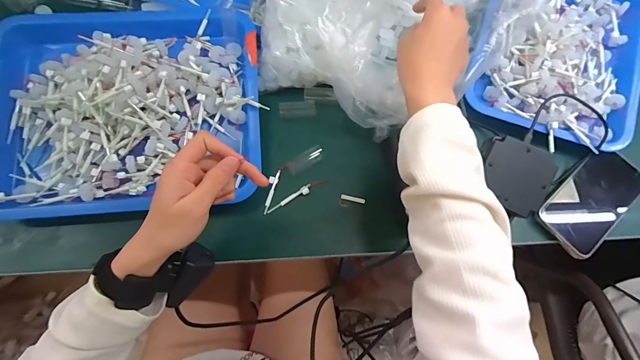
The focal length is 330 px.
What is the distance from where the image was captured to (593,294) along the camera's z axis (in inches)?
20.45

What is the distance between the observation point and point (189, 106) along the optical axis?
0.415 metres

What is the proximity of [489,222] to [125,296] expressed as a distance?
321mm

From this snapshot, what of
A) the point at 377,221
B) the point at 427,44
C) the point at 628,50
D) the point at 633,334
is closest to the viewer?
the point at 427,44

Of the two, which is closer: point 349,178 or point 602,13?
point 349,178

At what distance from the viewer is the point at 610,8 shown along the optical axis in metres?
0.480

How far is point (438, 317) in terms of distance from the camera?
243 millimetres

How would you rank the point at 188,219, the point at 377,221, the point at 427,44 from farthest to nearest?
the point at 377,221 → the point at 427,44 → the point at 188,219

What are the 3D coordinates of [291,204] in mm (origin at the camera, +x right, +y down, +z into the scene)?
(-36, 31, 413)

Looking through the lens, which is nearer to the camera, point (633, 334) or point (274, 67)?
point (274, 67)

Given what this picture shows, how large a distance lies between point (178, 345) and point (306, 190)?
355mm

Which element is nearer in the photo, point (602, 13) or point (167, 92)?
point (167, 92)

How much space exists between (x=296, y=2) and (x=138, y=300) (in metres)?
0.379

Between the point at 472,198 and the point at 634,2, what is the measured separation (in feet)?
1.569

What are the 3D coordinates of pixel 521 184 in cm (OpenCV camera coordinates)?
(23.0, 0.5, 37.2)

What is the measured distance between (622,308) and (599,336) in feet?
0.225

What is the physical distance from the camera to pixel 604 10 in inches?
18.89

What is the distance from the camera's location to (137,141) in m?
0.408

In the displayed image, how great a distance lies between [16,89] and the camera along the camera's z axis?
1.345 feet

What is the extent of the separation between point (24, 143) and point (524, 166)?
60.2 centimetres

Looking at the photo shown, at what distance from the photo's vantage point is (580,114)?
0.447 meters

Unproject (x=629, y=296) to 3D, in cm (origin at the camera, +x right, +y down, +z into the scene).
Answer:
(58.2, 21.8, 61.2)

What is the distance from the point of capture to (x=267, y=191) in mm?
412
